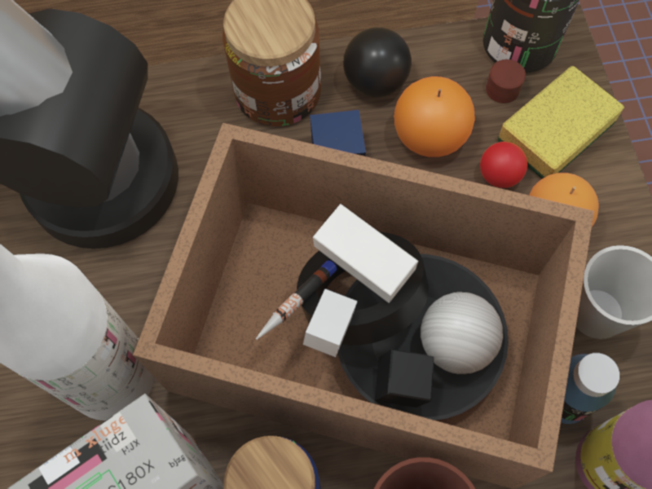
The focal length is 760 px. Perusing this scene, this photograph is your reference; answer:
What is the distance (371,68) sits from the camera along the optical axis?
716 mm

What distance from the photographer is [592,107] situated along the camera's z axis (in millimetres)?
727

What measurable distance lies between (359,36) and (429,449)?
38.9cm

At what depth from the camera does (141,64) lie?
0.634 meters

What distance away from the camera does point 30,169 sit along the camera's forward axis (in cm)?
59.6

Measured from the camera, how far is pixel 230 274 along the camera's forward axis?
0.694 meters

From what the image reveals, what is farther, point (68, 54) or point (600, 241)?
point (600, 241)

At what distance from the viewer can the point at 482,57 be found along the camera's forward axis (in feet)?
2.583

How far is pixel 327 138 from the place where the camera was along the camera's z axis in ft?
2.293

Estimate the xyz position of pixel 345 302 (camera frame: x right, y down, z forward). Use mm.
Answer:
(15, 45, 585)

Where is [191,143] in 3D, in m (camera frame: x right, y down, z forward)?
(-0.133, -0.100, 0.752)

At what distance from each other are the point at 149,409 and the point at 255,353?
0.638 ft

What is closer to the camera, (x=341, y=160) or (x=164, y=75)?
(x=341, y=160)

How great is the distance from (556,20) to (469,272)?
0.247 metres

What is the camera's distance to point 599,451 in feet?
1.875

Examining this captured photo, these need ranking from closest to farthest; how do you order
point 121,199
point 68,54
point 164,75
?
point 68,54, point 121,199, point 164,75

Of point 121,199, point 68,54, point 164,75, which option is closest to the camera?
point 68,54

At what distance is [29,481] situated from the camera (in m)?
0.461

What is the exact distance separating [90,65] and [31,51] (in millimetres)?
50

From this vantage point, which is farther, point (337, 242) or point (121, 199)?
point (121, 199)

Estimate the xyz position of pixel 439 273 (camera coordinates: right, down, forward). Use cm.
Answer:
(10.0, 2.6, 67.4)

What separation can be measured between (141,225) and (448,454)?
13.31 inches

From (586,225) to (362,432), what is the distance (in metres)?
0.231
